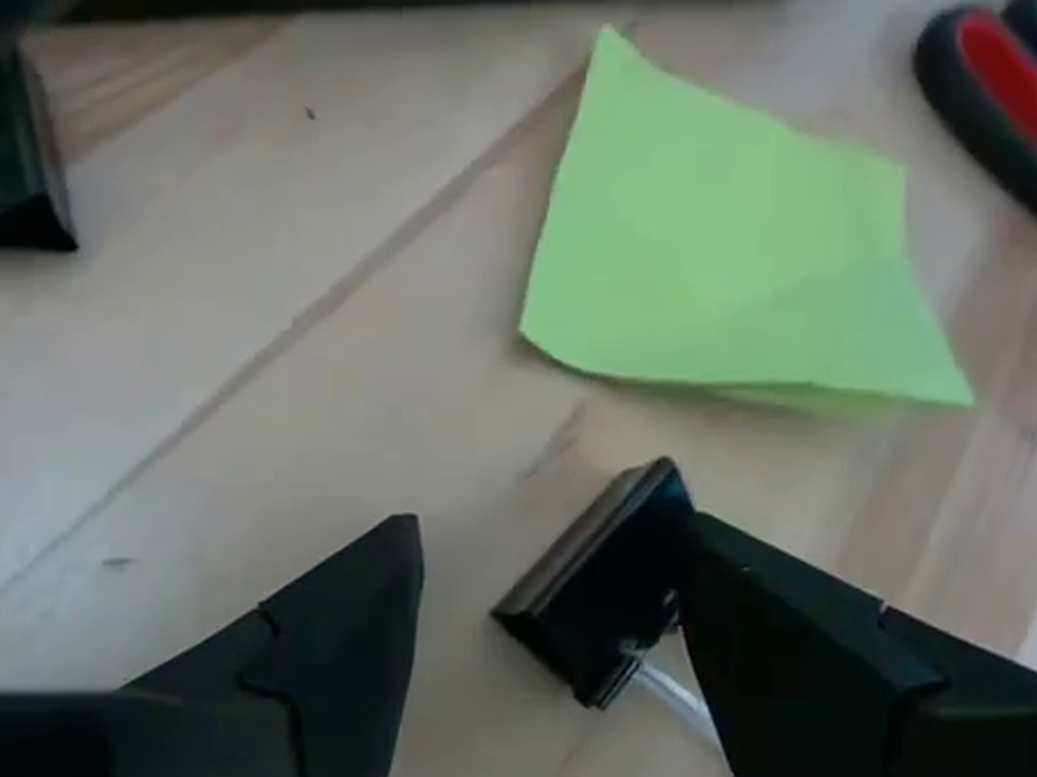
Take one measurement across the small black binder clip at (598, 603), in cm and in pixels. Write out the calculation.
True span ≈ 3.3 cm
Endpoints: (543, 663), (691, 505)
Span in pixels = √((691 − 543)² + (663 − 505)²) = 216 px
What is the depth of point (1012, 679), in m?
0.060
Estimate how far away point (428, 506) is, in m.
0.110
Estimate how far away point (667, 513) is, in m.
0.111
